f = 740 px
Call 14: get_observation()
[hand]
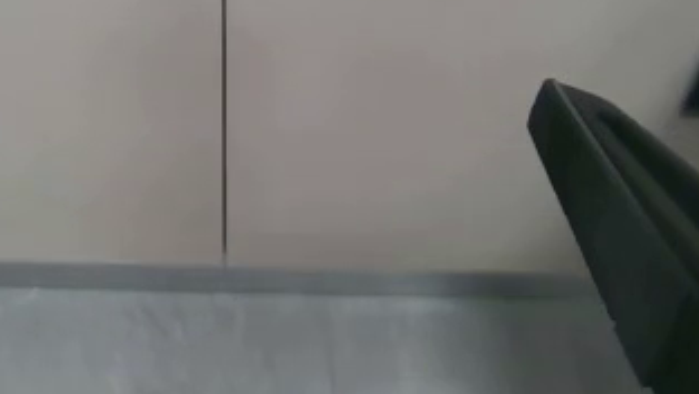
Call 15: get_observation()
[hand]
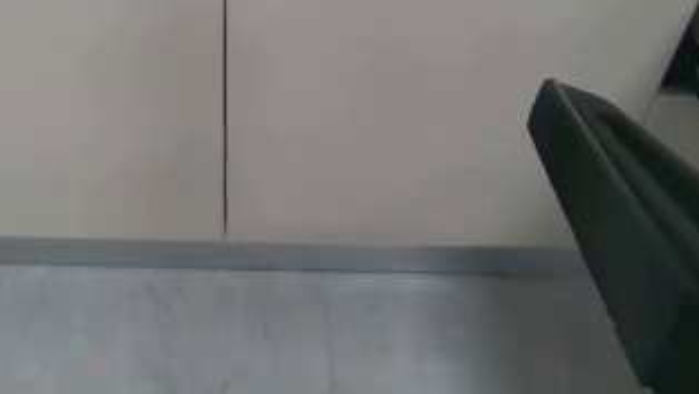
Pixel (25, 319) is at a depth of 0.907 m.
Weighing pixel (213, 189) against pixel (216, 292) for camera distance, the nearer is pixel (213, 189).
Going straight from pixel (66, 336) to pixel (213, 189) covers 0.290 m.
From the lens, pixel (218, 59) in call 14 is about 0.645 m away.
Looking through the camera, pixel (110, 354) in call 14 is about 0.889 m away.
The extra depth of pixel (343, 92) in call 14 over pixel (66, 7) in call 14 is 0.105 m.
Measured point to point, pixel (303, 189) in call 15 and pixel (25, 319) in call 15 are 0.411 m apart.
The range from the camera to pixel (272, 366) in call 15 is 0.915 m.
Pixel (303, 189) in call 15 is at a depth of 0.841 m.
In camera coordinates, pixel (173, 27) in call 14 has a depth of 0.615 m.
